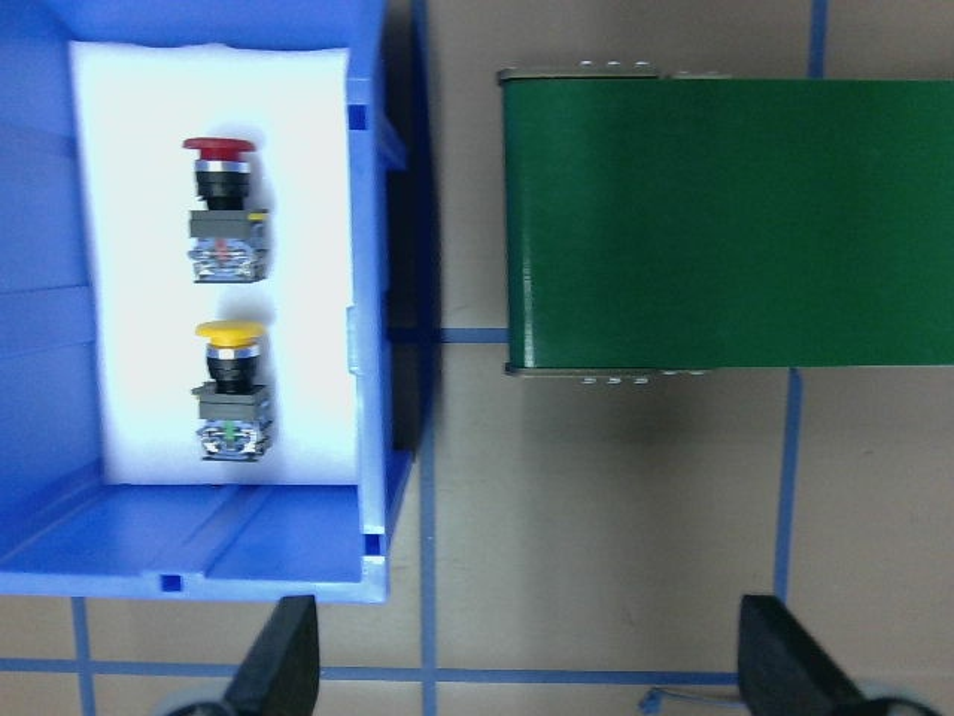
- left/right + up/down from the gripper axis to the yellow button at (227, 334)
- left: 6.1 in, up: 1.8 in
- I need to line up with the red cap. How far sideways?
- left: 6.1 in
- how far in front of the tool tip is the yellow button at (227, 334), along the approach
- 9.0 in
- Q: Based on the wrist camera image, which vertical direction must the end effector shift to point directly at the red cap?
- up
- what's the forward distance to the red cap from the fingertips along the gripper's pointing direction
- 8.7 in
